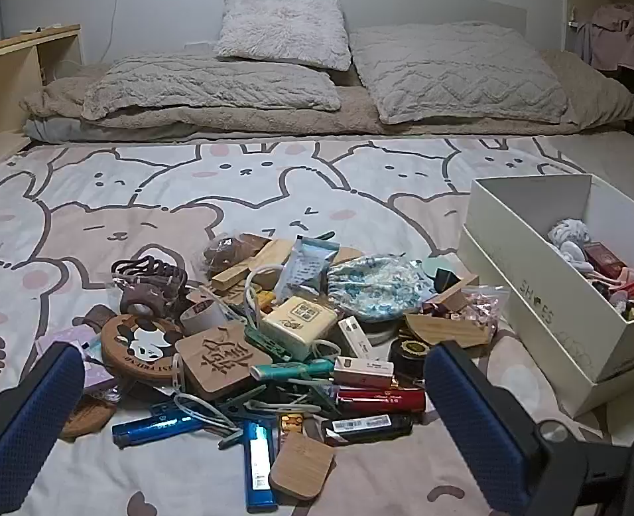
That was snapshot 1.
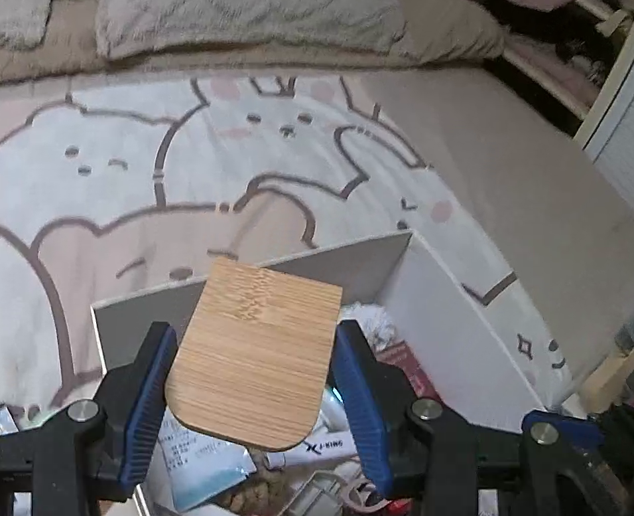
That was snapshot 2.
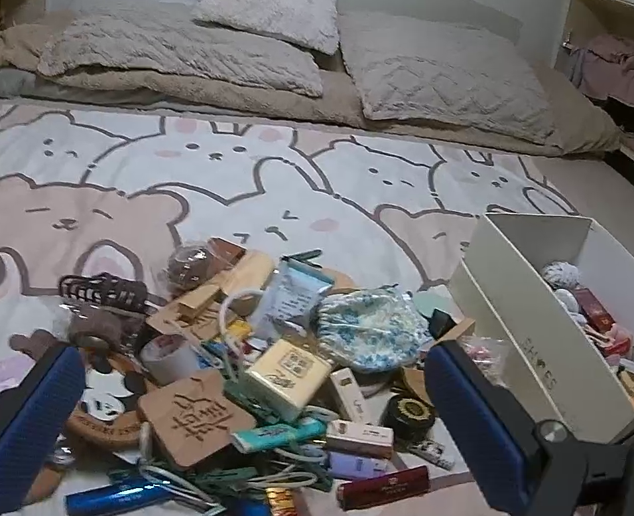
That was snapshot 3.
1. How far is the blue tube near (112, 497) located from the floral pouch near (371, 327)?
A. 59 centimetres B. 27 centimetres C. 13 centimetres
B. 27 centimetres
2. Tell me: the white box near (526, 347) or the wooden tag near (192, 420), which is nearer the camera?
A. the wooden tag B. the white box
A. the wooden tag
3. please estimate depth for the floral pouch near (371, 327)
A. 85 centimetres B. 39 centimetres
B. 39 centimetres
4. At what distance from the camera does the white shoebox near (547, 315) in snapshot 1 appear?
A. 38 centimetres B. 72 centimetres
A. 38 centimetres
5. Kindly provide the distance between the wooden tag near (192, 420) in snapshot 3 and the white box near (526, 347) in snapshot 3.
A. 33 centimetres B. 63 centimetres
A. 33 centimetres
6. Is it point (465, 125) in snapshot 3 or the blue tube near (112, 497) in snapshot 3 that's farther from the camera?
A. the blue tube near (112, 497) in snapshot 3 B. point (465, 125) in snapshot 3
B. point (465, 125) in snapshot 3
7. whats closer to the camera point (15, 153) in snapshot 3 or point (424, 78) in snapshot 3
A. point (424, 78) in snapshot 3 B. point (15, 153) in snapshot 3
B. point (15, 153) in snapshot 3
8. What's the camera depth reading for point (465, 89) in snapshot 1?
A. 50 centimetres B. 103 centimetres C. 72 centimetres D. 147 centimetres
B. 103 centimetres
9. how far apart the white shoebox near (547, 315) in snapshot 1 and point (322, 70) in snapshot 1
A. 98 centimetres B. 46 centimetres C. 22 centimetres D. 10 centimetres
A. 98 centimetres
